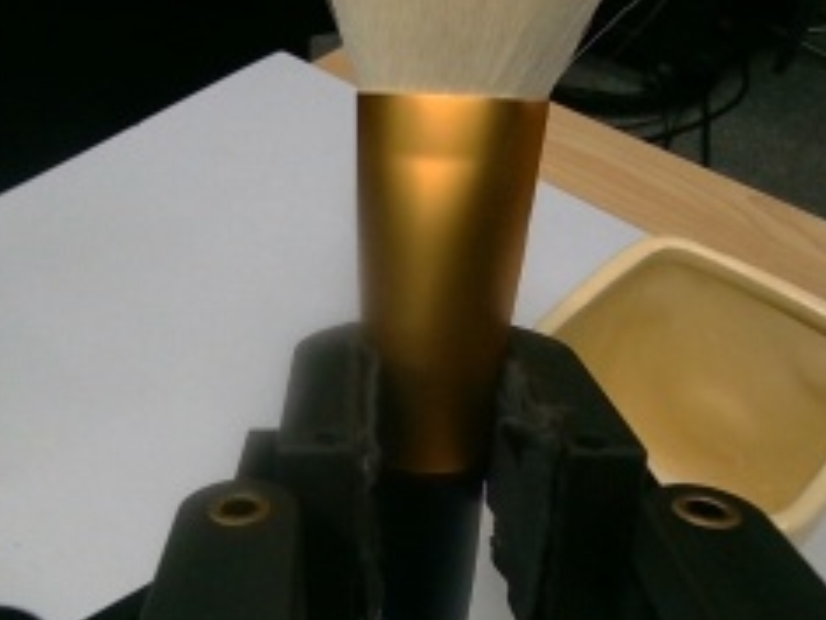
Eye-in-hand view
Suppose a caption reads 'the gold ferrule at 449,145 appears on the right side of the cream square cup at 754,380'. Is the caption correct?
no
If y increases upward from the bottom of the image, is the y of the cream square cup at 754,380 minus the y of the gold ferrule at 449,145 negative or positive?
negative
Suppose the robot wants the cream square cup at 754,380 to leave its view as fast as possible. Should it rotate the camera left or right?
left
